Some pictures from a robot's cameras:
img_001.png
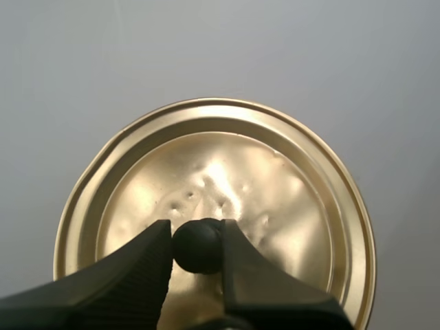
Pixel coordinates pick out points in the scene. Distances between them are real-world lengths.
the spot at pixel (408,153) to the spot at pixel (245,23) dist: 30 cm
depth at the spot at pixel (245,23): 31 cm
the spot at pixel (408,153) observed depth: 39 cm
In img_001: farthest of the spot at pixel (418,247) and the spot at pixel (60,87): the spot at pixel (418,247)
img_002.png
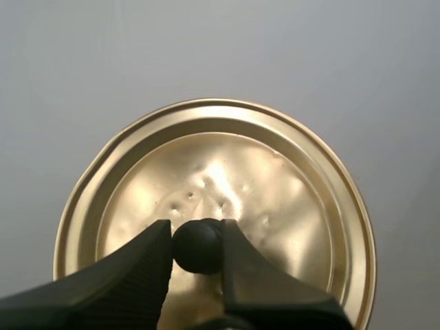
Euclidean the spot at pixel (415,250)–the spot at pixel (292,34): 40 cm
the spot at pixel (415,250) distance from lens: 44 cm
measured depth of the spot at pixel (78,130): 30 cm
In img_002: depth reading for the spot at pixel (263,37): 31 cm
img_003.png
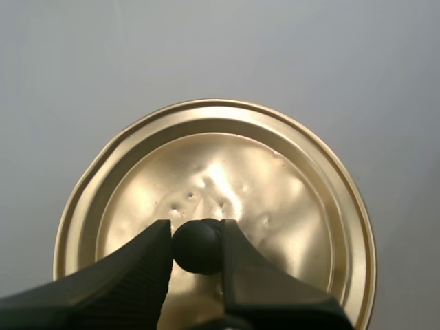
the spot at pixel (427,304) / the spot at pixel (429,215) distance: 18 cm
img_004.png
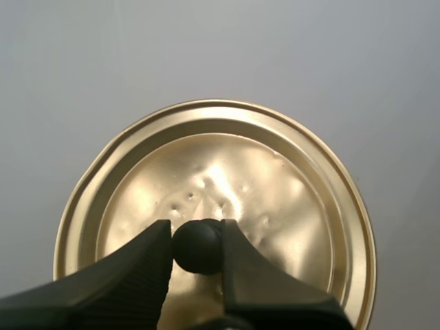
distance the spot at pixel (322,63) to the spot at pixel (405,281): 39 cm
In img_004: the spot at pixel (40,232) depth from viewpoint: 31 cm
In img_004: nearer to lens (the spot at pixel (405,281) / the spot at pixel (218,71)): the spot at pixel (218,71)
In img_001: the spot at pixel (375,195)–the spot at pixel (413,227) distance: 10 cm
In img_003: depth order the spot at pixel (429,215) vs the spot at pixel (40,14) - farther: the spot at pixel (429,215)
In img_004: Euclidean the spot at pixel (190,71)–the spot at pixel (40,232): 26 cm
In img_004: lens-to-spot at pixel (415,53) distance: 35 cm
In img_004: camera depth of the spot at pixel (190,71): 31 cm
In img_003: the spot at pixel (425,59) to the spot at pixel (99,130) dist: 43 cm
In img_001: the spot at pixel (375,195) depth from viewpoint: 39 cm
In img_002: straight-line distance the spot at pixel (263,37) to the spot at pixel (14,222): 36 cm
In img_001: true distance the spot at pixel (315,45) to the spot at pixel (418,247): 37 cm
